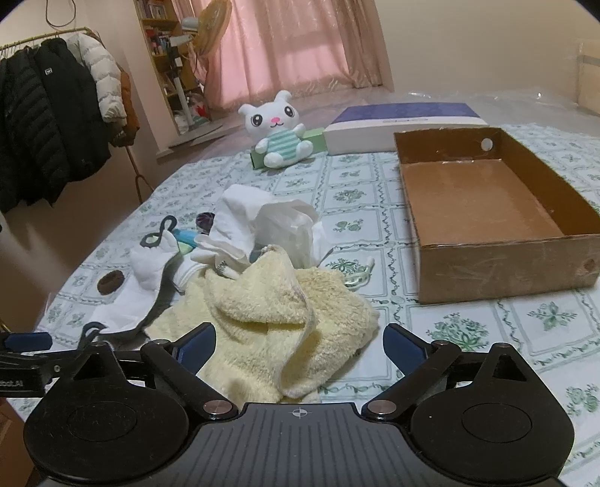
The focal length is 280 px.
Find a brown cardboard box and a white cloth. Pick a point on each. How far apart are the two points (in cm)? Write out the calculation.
Brown cardboard box: at (498, 225), depth ≈ 27.6 cm
White cloth: at (251, 218), depth ≈ 28.7 cm
Offset across the image ≈ 29.1 cm
Depth offset = 28.7 − 27.6 = 1.1 cm
Distance = √(offset across the image² + depth offset²) = √(29.1² + 1.1²) = 29.1 cm
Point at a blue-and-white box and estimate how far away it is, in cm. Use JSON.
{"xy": [363, 127], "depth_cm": 52.3}
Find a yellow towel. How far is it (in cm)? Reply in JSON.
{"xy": [288, 327], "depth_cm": 19.1}
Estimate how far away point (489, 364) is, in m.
0.072
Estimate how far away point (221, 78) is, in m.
1.848
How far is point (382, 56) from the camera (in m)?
1.206
